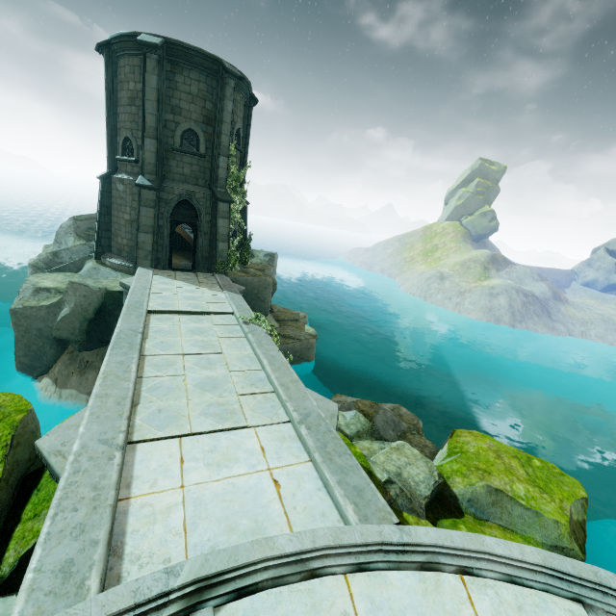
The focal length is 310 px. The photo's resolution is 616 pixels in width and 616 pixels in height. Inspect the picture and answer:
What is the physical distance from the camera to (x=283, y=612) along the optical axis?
3.17m

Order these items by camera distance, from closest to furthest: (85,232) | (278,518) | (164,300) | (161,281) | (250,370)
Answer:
1. (278,518)
2. (250,370)
3. (164,300)
4. (161,281)
5. (85,232)

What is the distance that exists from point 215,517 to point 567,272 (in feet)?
264

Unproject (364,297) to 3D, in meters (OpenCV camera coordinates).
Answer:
(10.31, -1.85, 56.41)

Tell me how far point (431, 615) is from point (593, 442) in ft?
106

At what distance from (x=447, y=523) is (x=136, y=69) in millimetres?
20098

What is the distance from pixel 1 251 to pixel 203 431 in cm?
8508

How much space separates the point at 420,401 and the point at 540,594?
29727mm

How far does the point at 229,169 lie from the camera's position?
16000 millimetres

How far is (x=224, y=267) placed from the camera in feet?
53.4

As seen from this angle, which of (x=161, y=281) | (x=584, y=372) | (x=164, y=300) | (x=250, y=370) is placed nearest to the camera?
(x=250, y=370)

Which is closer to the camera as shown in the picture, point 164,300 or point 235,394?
point 235,394

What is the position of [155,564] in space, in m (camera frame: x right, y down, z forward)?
(-1.71, 2.88, 3.46)

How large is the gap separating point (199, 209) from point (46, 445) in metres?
13.3

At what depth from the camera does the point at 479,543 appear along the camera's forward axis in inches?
160

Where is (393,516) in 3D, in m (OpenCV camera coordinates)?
(1.18, 2.90, 4.28)

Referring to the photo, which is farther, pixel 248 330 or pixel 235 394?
pixel 248 330

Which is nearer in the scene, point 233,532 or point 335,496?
point 233,532

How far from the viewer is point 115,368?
654 centimetres

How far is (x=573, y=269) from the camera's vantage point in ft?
198

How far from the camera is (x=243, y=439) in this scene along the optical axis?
552cm

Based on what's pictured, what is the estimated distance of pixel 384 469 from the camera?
26.0ft

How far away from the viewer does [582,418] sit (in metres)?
27.1
